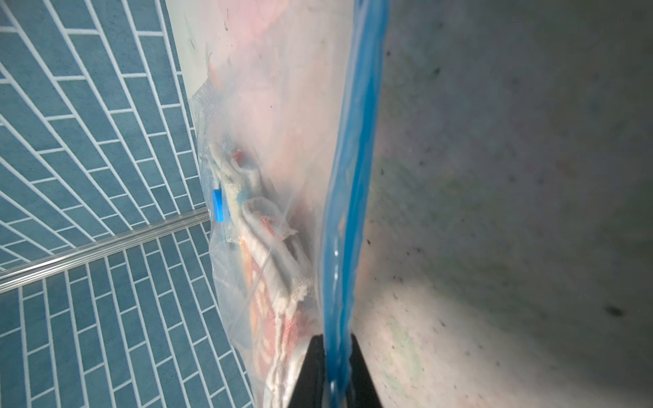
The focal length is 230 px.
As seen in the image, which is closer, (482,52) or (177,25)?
(482,52)

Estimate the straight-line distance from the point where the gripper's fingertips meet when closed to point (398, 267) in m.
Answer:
0.042

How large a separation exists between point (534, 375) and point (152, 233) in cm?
84.7

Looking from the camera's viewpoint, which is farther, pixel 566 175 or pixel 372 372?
pixel 372 372

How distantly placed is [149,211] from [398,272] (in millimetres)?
796

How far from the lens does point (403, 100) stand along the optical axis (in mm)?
76

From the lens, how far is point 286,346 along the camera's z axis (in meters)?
0.147

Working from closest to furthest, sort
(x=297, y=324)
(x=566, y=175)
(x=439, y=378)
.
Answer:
(x=566, y=175) → (x=439, y=378) → (x=297, y=324)

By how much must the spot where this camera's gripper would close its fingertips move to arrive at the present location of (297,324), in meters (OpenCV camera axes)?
(-0.020, 0.013, 0.043)

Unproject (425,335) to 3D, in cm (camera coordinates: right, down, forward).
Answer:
(4.3, 5.2, 10.3)

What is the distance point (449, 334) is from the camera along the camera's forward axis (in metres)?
0.091

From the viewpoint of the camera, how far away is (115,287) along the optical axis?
59.4 centimetres

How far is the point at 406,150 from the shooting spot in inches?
3.21

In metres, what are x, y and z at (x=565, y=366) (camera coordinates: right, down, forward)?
(0.064, 0.039, 0.062)

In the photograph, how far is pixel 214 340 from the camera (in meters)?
0.595

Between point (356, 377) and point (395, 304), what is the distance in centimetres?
5.2

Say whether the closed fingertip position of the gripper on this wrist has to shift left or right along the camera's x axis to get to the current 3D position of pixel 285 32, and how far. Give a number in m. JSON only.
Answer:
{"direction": "left", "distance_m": 0.022}

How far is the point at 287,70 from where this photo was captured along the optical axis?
11.8 centimetres

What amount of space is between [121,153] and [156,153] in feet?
0.205

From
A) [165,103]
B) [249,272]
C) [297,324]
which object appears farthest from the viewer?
[165,103]

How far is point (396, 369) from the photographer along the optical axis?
13.2cm

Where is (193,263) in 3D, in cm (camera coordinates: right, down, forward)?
(-40.0, 14.3, 67.4)

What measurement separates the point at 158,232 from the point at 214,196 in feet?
1.938

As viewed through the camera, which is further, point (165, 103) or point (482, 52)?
point (165, 103)

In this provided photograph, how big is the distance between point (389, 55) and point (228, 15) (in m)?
0.150

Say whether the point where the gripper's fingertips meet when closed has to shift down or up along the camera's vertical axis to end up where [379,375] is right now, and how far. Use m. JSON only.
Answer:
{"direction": "down", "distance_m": 0.050}

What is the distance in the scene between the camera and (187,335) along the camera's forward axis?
1.913ft
